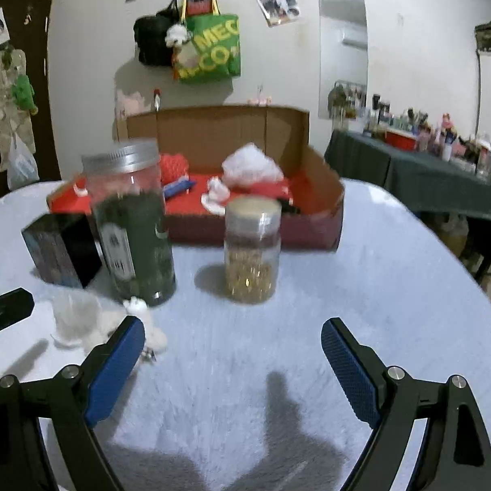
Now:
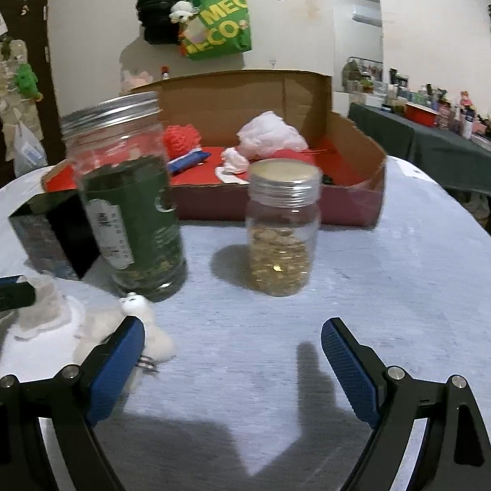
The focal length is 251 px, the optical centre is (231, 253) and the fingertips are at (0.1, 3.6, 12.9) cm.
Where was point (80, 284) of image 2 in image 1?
[84, 292]
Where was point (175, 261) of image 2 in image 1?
[167, 275]
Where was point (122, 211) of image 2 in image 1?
[128, 234]
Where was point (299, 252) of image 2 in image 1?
[265, 270]
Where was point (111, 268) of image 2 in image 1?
[115, 279]
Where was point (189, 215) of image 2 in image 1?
[179, 237]
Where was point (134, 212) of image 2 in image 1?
[137, 235]
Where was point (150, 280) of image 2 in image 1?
[146, 289]
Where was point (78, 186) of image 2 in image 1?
[91, 211]
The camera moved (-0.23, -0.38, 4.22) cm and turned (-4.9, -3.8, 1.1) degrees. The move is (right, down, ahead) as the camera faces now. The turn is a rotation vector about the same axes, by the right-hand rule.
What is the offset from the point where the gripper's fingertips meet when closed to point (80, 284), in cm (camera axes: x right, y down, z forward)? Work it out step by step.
Same point in image 1: (84, 292)
Lens distortion: large, but it has little effect on this depth
With the camera's turn undone = (84, 292) rotated by (4.9, 3.8, -1.1) degrees = (107, 272)
Parallax in x = 107 - 80 = 27 px
Pixels from centre = 107 - 231 = -124 px
Depth = (focal length × move right - pixels from centre × move ahead) / parallax = (251 × (-0.23) - (-124) × 4.22) / 27 = (-57.73 - (-523.28)) / 27 = 465.55 / 27 = 17.2 cm
Right of the camera ≈ -11.9 cm
Down from the camera ≈ 2.5 cm
From the fingertips = (right, down, depth) - fingertips = (-11.9, 2.5, 17.2) - (0.1, 3.6, 12.9) = (-12.0, -1.1, 4.3) cm
Between the fingers? no
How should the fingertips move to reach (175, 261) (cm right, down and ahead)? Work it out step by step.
Same point in image 1: (167, 275)
Lens distortion: too large to triangulate
Depth ≈ 15.6 cm
Right of the camera = (x - centre x) × depth / focal length = (175 - 231) × 15.6 / 251 = -3.5 cm
Down from the camera = (y - centre y) × depth / focal length = (261 - 253) × 15.6 / 251 = 0.5 cm
From the fingertips = (right, down, depth) - fingertips = (-3.5, 0.5, 15.6) - (0.1, 3.6, 12.9) = (-3.6, -3.1, 2.7) cm
Between the fingers? no
